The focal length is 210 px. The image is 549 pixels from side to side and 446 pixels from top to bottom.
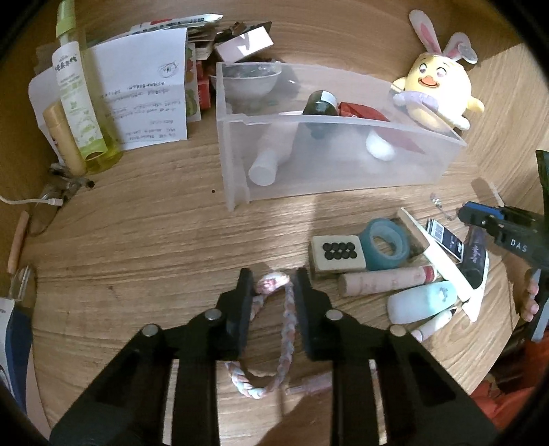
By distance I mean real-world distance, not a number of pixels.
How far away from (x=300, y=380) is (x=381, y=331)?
0.060 metres

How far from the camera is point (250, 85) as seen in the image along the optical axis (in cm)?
22.0

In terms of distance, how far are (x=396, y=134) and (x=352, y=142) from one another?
4.0 centimetres

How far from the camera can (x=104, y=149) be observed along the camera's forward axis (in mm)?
166

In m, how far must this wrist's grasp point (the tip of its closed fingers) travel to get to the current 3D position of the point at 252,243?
0.030

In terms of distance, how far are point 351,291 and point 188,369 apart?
0.330ft

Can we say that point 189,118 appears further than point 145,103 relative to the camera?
Yes

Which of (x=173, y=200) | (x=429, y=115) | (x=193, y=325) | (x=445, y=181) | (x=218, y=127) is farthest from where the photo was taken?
(x=445, y=181)

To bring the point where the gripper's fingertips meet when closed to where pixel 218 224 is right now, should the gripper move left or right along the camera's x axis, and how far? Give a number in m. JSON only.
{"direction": "left", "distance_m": 0.041}

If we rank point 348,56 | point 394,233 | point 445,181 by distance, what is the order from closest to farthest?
point 394,233, point 445,181, point 348,56

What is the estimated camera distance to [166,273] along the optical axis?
126 millimetres

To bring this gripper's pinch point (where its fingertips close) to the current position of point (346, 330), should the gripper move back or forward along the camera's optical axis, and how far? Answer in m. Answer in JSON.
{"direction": "back", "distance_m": 0.063}

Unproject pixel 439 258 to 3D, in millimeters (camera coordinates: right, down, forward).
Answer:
(137, 30, 133)

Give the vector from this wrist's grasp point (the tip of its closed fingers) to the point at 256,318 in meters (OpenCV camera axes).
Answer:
(-0.010, 0.022, -0.014)

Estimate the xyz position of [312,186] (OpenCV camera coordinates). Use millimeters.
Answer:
(31, -29, 167)

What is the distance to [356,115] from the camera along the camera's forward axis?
0.234 m

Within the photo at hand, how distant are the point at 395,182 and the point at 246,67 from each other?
0.210 metres

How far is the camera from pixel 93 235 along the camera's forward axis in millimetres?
134

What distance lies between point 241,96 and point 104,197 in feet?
0.654

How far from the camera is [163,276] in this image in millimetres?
126

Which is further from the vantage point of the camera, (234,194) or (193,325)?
(234,194)

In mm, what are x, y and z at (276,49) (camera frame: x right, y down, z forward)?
(4, -291, 269)

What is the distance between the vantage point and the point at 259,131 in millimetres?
109

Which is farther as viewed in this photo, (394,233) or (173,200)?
(173,200)

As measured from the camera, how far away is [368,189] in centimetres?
18.9

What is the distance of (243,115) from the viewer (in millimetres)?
102

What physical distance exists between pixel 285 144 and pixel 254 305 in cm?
9.8
